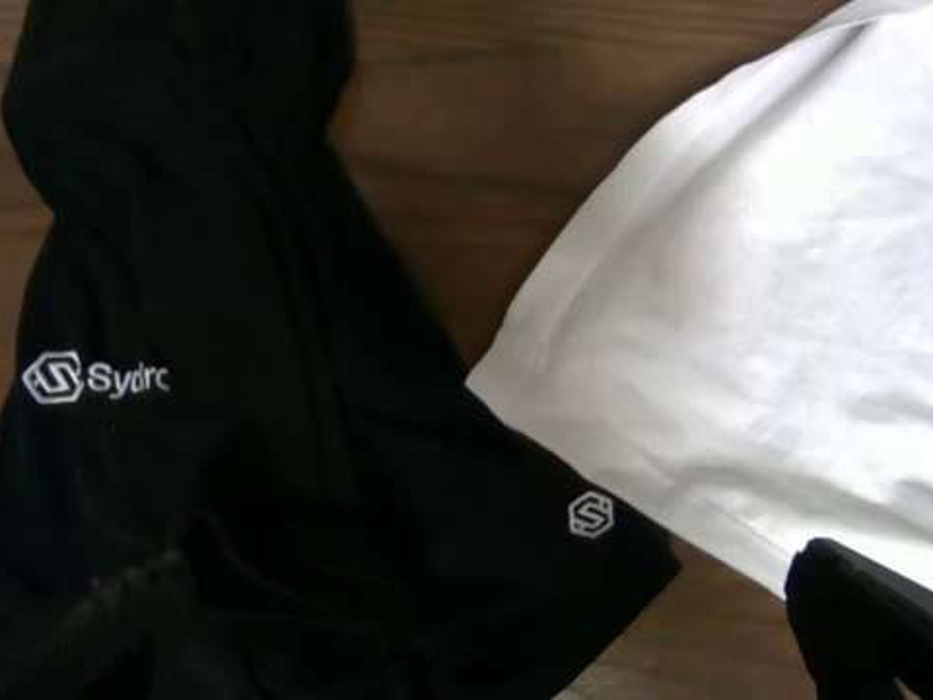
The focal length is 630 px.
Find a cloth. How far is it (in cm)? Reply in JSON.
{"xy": [801, 356], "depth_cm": 26.6}
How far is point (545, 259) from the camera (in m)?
0.28
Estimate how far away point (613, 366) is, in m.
0.27
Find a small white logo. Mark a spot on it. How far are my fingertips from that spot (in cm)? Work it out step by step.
Where the fingertips would meet: at (485, 574), depth ≈ 9.5 cm
Small white logo: at (53, 380), depth ≈ 25.5 cm
Ahead = object depth - fingertip depth = 25.5 - 9.5 = 16.0 cm
Right of the fingertips ≈ -17.8 cm
Down from the fingertips ≈ -2.2 cm
Distance = √(ahead² + right² + down²) = √(16.0² + (-17.8)² + (-2.2)²) = 24.0 cm
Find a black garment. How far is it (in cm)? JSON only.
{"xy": [243, 420], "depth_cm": 24.5}
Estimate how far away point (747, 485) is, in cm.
25.8
